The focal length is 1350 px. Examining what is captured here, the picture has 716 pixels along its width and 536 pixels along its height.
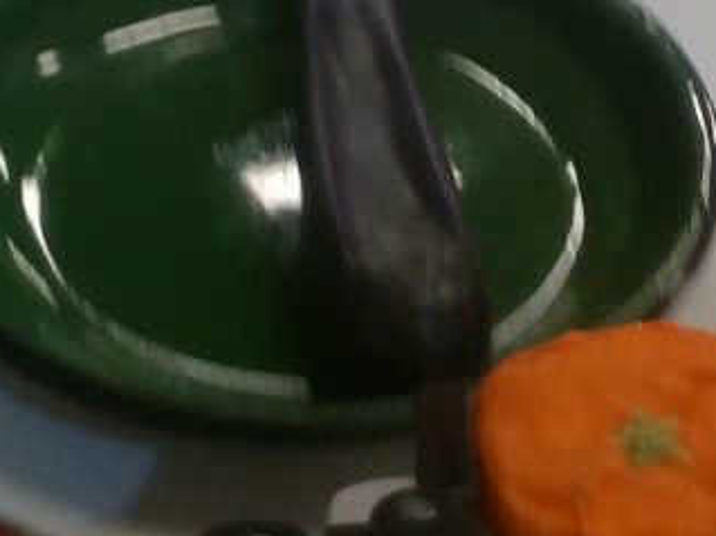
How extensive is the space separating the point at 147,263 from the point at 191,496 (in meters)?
0.076

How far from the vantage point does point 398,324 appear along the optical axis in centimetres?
31.7

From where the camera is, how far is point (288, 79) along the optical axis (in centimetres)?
42.9

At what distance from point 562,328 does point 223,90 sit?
0.138m

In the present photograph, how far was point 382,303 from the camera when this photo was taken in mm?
319

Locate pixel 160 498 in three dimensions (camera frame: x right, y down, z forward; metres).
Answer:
(-0.046, 0.054, 0.321)

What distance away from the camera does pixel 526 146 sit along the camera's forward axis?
0.408 meters

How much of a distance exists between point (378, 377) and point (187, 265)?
75 millimetres

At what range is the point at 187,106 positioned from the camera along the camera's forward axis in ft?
1.366

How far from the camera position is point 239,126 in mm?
412

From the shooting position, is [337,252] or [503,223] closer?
[337,252]

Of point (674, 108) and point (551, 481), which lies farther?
point (674, 108)

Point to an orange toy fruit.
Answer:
(663, 481)

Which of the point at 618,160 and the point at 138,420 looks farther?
the point at 618,160

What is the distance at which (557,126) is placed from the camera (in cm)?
41.2

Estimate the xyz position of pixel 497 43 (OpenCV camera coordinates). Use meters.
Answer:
(0.045, -0.072, 0.433)

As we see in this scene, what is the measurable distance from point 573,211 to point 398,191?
2.74 inches

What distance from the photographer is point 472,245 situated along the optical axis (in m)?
0.334
